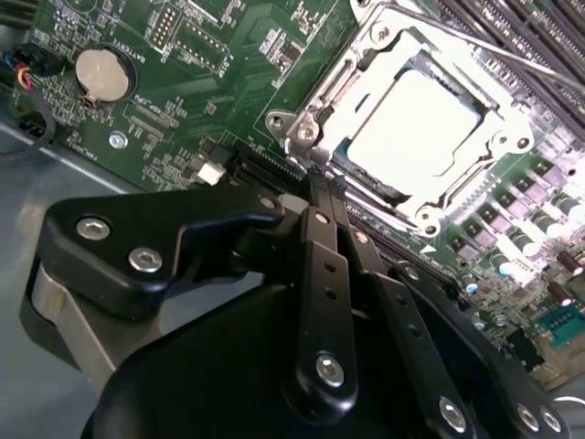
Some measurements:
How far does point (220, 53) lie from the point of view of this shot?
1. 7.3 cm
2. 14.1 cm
2.
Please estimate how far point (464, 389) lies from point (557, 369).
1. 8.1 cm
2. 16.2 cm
2.
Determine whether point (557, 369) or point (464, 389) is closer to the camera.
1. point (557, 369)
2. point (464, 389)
2.
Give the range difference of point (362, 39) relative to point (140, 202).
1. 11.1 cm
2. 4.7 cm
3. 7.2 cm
2.
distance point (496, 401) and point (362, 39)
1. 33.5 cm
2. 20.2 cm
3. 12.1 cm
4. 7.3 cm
3.
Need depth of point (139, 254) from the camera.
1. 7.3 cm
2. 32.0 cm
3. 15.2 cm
1.
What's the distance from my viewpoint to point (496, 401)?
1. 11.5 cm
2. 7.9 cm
2.
